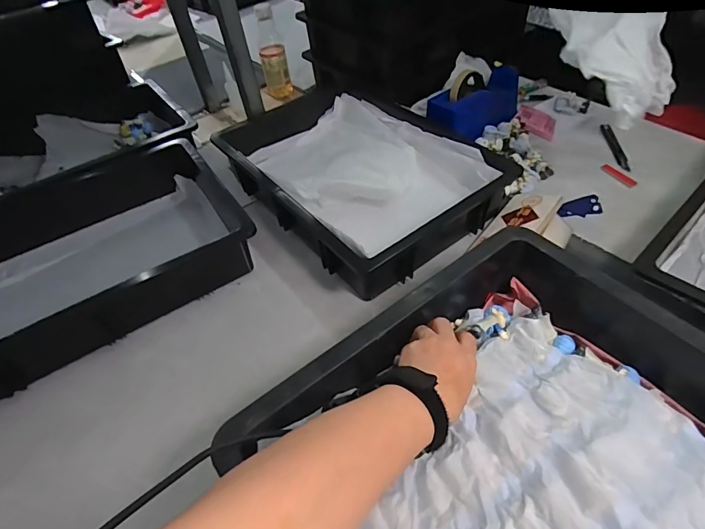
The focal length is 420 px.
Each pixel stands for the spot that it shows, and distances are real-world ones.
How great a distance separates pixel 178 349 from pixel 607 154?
775 millimetres

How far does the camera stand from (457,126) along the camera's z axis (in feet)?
2.469

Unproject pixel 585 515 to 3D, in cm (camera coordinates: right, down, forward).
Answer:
(18.8, 20.3, 34.5)

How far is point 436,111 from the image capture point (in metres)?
0.757

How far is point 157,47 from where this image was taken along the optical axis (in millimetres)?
1364

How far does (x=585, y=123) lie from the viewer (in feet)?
2.672

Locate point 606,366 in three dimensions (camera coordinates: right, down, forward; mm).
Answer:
(263, 106, 442)

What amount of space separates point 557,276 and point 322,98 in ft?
1.921

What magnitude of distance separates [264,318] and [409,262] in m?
0.216

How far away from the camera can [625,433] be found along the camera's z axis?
38.5cm

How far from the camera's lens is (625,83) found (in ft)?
1.588

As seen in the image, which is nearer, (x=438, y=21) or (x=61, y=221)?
(x=61, y=221)

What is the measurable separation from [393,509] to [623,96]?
499 mm

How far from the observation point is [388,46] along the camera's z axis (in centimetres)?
77.7

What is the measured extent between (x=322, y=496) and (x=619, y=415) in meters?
0.315

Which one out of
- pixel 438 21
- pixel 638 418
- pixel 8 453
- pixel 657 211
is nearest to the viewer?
pixel 638 418

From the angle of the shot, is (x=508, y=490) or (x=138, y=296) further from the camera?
(x=138, y=296)

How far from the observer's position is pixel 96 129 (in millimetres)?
883

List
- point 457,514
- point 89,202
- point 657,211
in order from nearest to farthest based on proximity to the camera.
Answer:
point 457,514 < point 657,211 < point 89,202

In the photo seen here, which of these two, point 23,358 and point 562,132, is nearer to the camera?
point 23,358

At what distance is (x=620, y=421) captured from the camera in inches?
15.28

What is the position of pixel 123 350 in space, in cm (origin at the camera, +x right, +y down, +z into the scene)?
(-30.9, 11.6, 56.2)

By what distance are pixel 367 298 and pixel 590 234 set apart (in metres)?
0.354
